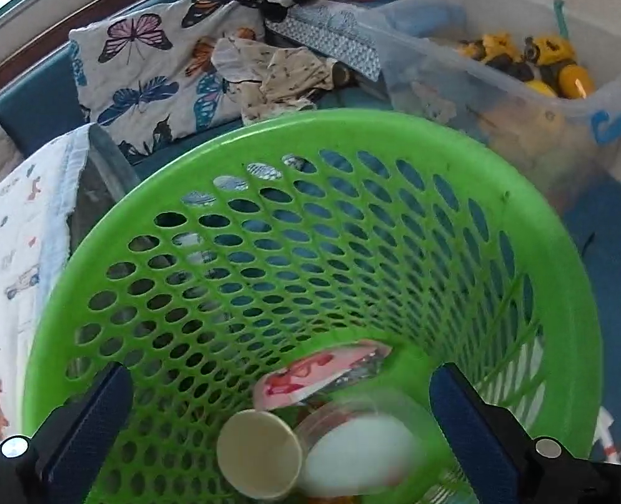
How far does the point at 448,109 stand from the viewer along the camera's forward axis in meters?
0.536

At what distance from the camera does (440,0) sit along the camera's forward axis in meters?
0.626

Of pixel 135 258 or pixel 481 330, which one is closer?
pixel 481 330

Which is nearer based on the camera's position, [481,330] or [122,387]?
[122,387]

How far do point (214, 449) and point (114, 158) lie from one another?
42.4cm

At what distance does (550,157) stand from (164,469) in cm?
52.7

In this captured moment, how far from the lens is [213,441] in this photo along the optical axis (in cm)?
27.9

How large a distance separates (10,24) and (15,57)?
0.423 meters

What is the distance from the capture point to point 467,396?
3.58 inches

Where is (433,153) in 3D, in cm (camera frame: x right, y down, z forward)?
(6.0, -4.8, 17.8)

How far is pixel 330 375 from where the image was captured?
31.0 centimetres

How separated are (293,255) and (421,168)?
5.16 inches

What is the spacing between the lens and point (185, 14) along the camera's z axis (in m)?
0.919

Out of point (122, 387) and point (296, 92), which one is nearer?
point (122, 387)

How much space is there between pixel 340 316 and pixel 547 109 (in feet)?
1.010

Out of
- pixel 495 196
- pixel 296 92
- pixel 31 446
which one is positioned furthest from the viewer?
pixel 296 92

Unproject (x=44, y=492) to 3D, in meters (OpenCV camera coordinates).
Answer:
(-0.053, 0.049, 0.053)

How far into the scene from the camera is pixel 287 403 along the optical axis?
30.0 centimetres

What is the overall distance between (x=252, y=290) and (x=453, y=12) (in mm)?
723

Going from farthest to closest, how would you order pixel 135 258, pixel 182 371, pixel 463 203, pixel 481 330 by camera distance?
pixel 182 371 → pixel 135 258 → pixel 481 330 → pixel 463 203

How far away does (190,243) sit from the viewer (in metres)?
0.256

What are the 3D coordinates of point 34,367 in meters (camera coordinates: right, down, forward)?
(-0.152, 0.064, 0.166)

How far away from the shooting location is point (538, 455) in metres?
0.064
